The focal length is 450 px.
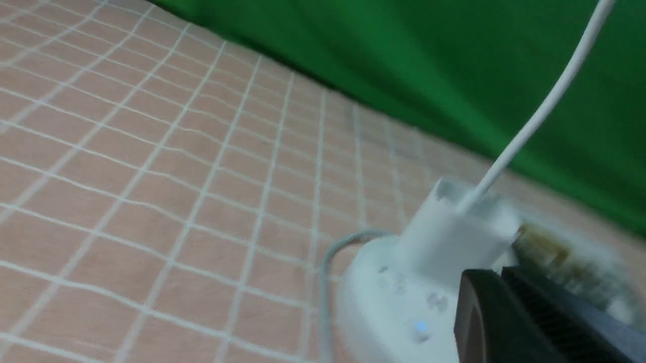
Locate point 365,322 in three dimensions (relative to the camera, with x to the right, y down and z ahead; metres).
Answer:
(0.026, 0.088, 0.295)

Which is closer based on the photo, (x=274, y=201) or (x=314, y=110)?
(x=274, y=201)

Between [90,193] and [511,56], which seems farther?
[511,56]

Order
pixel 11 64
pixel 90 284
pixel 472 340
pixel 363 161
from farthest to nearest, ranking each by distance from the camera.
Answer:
pixel 363 161 → pixel 11 64 → pixel 90 284 → pixel 472 340

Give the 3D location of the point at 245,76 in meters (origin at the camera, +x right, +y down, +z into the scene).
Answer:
(-0.104, -0.146, 0.601)

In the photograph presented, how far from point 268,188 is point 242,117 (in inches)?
4.86

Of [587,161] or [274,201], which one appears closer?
[274,201]

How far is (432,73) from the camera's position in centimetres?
62.4

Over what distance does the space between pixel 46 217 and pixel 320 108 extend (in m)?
0.416

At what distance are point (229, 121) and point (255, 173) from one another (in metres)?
0.087

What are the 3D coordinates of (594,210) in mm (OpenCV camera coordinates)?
(394, 34, 671)

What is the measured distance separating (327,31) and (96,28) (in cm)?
28.5

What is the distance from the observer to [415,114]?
2.195 feet

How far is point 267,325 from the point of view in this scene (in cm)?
29.3

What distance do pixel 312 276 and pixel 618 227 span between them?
1.801ft

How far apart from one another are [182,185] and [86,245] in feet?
0.331

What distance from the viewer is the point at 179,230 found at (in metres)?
0.321

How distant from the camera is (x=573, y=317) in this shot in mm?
92

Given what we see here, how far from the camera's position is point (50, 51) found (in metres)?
0.435

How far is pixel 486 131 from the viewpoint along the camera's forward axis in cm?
64.4

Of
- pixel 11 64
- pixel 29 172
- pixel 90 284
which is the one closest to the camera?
pixel 90 284

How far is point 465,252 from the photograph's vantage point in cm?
33.3

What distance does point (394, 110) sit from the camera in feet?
2.206
